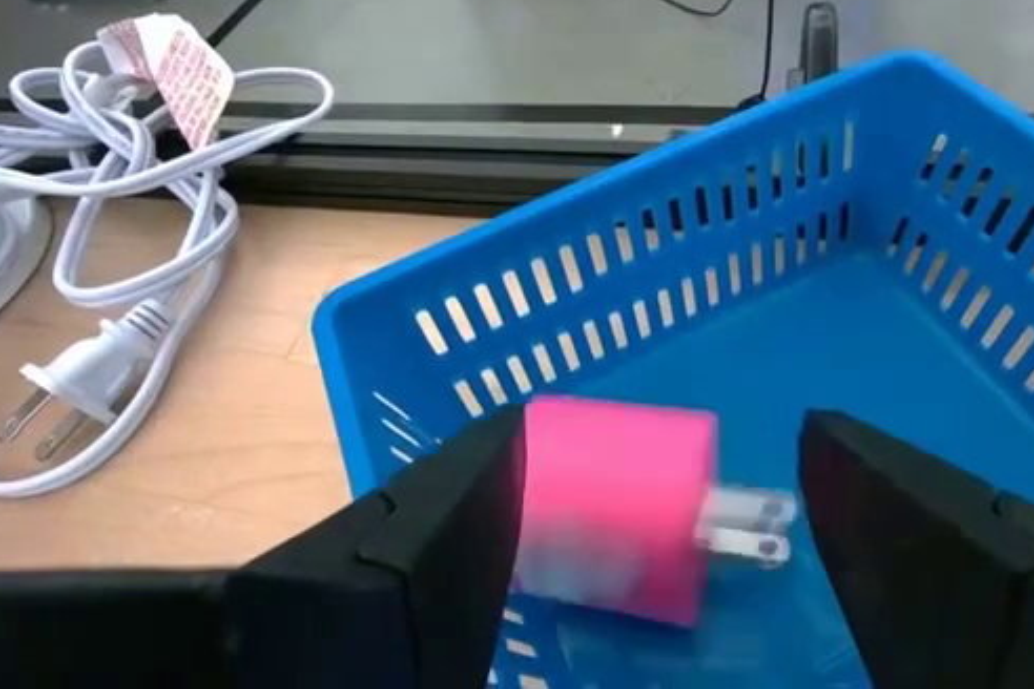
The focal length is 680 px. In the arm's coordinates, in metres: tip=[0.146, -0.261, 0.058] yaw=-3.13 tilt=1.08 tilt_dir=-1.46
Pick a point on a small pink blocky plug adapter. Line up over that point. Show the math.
Small pink blocky plug adapter: pixel (618, 509)
Where the gripper would land: (669, 480)
Error right in the picture ≈ -0.010 m
Error up in the picture ≈ -0.004 m
Picture right, in the arm's axes = (cos(yaw), sin(yaw)) = (cos(-3.13), sin(-3.13)) = (-1.000, -0.012)
Picture up, in the arm's axes = (-sin(yaw), cos(yaw)) = (0.012, -1.000)
Move = error right · picture right + error up · picture up = -0.010 · (-1.000, -0.012) + (-0.004) · (0.012, -1.000) = (0.010, 0.004) m
Target = tip + move = (0.146, -0.261) + (0.010, 0.004) = (0.156, -0.257) m
Length of the move = √(0.010² + 0.004²) = 0.011 m
Already lined up (within 0.02 m)? 0.011 < 0.02, so yes
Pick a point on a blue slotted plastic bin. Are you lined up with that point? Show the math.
Blue slotted plastic bin: pixel (1011, 353)
Where the gripper would land: (669, 480)
Error right in the picture ≈ 0.084 m
Error up in the picture ≈ 0.044 m
Picture right, in the arm's axes = (cos(yaw), sin(yaw)) = (cos(-3.13), sin(-3.13)) = (-1.000, -0.012)
Picture up, in the arm's axes = (-sin(yaw), cos(yaw)) = (0.012, -1.000)
Move = error right · picture right + error up · picture up = 0.084 · (-1.000, -0.012) + 0.044 · (0.012, -1.000) = (-0.083, -0.045) m
Target = tip + move = (0.146, -0.261) + (-0.083, -0.045) = (0.063, -0.306) m
Length of the move = √((-0.083)² + (-0.045)²) = 0.094 m
Lined up (within 0.02 m)? 0.094 ≥ 0.02, so no
